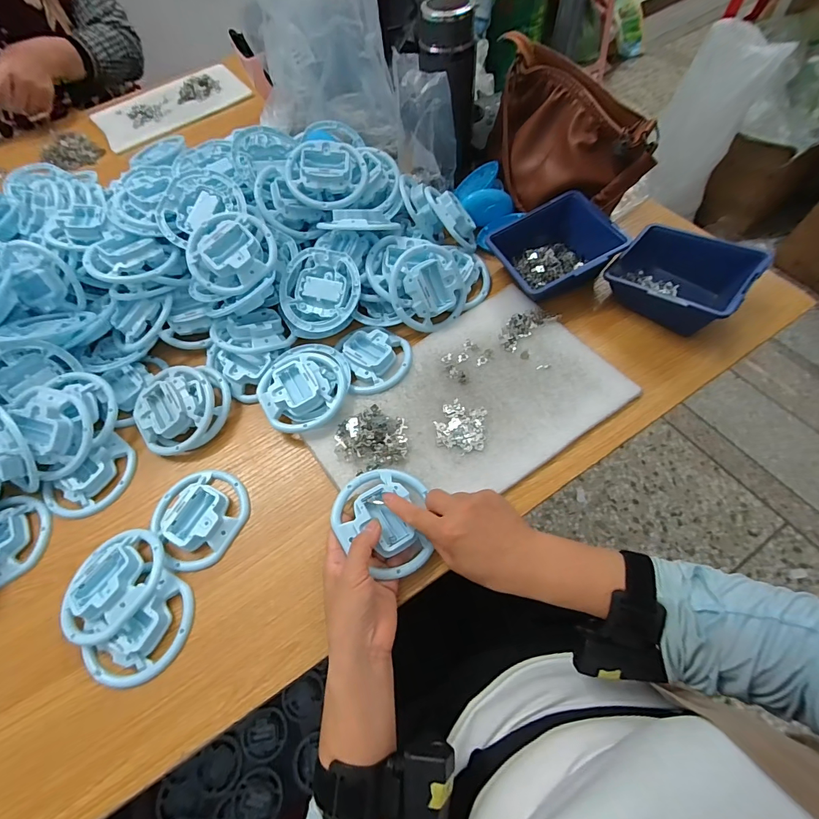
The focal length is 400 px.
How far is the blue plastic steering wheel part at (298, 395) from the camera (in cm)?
46.5
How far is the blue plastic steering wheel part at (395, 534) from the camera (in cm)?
38.6
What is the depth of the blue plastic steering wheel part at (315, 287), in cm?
50.4
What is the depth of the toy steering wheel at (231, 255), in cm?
48.3
